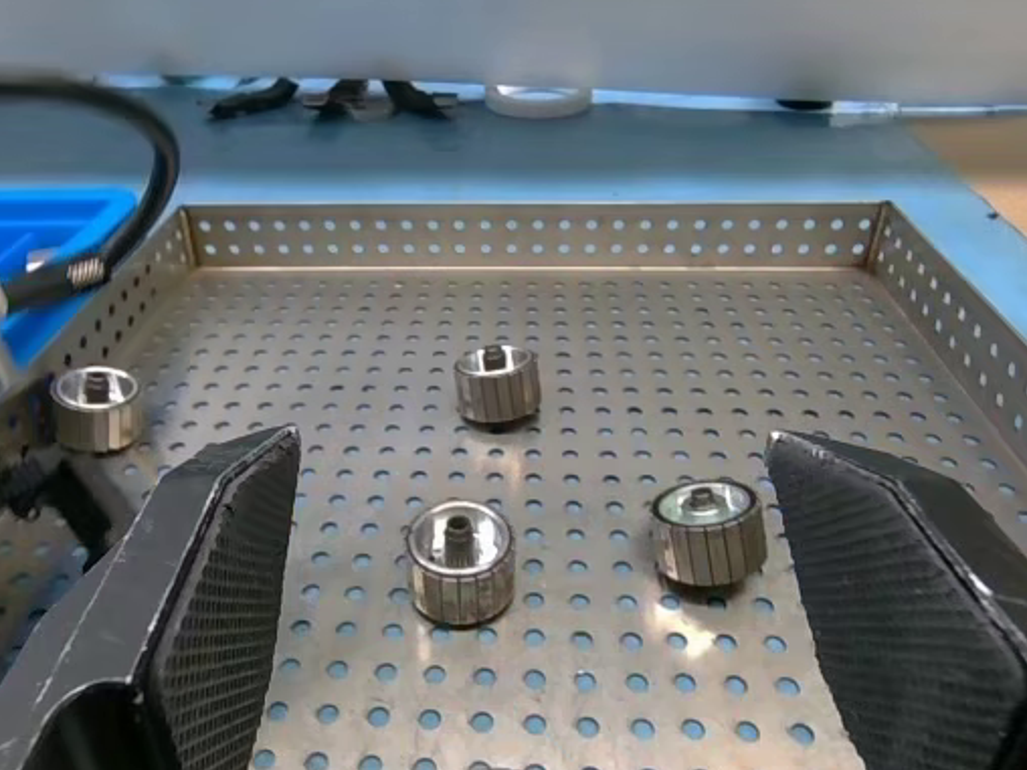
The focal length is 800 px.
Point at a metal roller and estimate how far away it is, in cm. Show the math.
Pixel: (706, 524)
Edges: (653, 542), (763, 526)
Span in the image = √((763 − 653)² + (542 − 526)²) = 111 px
True span ≈ 3.5 cm
Depth = focal length × true span ÷ span in the image = 800 × 3.5 ÷ 111 = 25.2 cm
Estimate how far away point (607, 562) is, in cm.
27.3
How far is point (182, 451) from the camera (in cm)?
33.4
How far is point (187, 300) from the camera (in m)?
0.451
